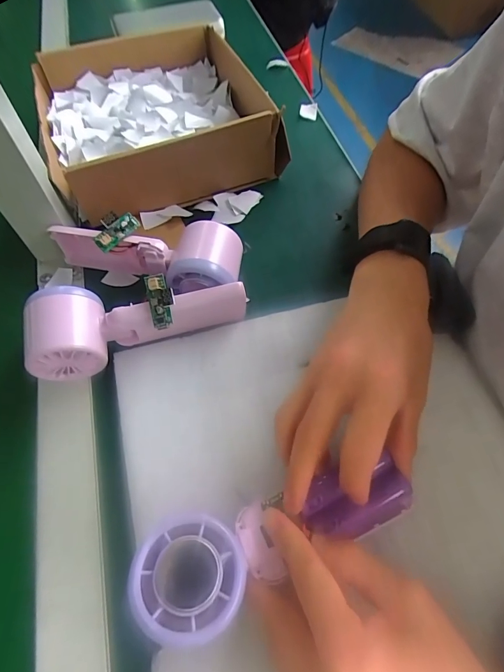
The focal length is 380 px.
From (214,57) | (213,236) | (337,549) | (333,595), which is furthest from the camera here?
(214,57)

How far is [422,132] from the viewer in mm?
316

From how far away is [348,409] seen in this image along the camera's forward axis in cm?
20.1

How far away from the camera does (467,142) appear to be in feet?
0.94

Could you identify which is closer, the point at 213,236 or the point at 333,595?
the point at 333,595

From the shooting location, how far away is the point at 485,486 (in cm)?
24.3

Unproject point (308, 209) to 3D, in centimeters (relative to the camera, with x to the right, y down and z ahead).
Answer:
(5.9, -13.2, 39.8)

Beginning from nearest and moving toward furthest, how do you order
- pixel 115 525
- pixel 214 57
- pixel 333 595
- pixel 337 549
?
pixel 333 595, pixel 337 549, pixel 115 525, pixel 214 57

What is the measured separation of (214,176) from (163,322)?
185 mm

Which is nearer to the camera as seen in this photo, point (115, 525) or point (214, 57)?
point (115, 525)

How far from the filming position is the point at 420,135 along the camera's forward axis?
0.32 metres

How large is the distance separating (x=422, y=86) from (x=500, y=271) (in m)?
0.19

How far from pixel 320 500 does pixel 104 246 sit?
0.24 m

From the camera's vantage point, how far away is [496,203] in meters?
0.27

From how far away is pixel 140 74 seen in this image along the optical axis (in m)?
0.43

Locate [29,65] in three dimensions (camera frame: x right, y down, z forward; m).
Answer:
(-0.241, -0.293, 0.412)

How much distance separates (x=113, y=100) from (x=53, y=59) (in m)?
0.08

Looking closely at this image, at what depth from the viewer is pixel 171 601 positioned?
17.8cm

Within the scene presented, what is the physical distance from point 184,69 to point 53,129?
0.591 feet

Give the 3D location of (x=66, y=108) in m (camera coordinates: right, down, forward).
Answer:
(-0.189, -0.231, 0.388)

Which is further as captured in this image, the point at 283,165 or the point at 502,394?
the point at 283,165

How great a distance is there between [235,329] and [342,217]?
0.17 m

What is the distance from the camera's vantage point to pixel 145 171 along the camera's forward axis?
34.6cm
